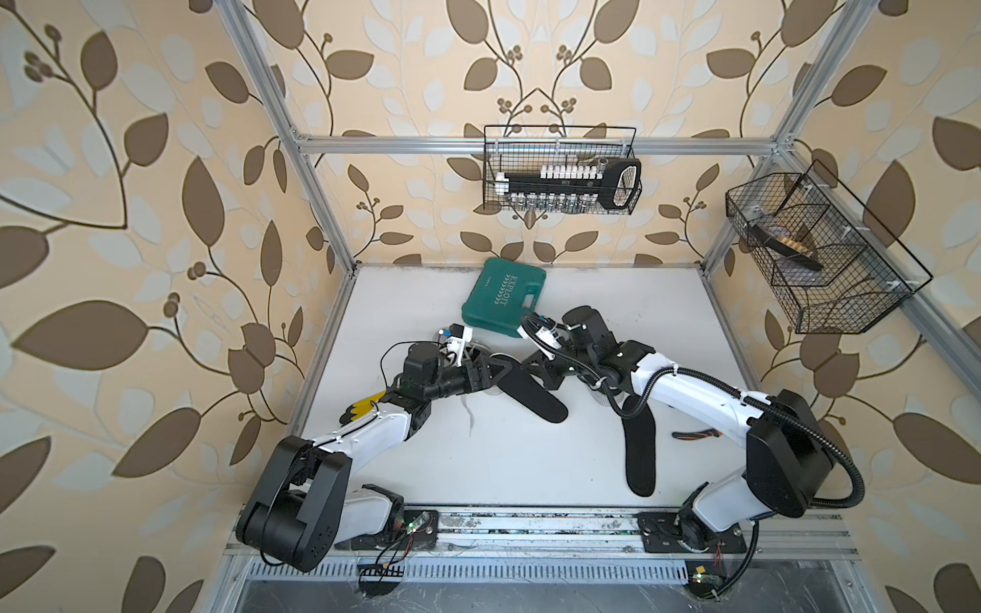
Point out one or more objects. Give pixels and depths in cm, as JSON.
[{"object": "black socket bit holder", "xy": [617, 185], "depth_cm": 85.8}, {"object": "brush in right basket", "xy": [782, 240], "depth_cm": 76.3}]
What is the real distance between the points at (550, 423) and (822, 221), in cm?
71.7
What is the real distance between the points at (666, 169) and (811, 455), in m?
0.759
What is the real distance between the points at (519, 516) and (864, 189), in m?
0.937
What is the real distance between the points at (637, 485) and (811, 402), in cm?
44.7
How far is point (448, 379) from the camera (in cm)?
73.6
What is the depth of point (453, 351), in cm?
77.7
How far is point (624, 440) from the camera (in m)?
0.868
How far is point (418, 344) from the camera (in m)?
0.711
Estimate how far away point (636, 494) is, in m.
0.790
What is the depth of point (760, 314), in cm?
102.1
